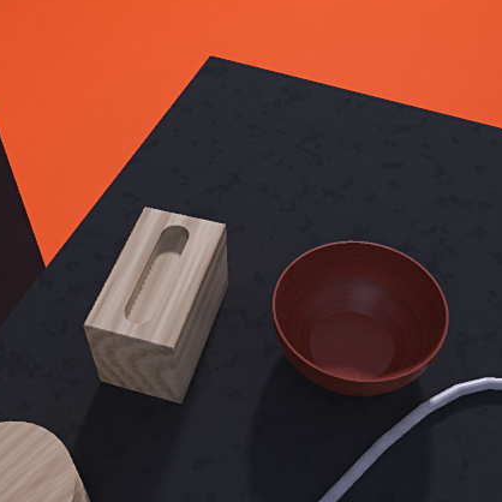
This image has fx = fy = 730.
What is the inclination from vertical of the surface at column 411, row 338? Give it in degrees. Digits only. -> 47
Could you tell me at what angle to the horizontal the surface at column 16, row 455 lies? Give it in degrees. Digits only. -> 0
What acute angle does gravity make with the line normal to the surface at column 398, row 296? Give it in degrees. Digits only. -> 53
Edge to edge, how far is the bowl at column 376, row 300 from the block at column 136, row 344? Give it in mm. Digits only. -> 32
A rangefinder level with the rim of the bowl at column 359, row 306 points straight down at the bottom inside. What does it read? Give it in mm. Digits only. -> 34
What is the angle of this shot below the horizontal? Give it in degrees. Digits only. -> 50
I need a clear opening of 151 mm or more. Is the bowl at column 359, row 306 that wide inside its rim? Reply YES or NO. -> NO
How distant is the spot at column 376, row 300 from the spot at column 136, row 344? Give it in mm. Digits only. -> 135
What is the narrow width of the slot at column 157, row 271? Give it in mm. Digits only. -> 14
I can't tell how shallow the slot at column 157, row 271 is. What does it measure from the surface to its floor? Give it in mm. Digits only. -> 7
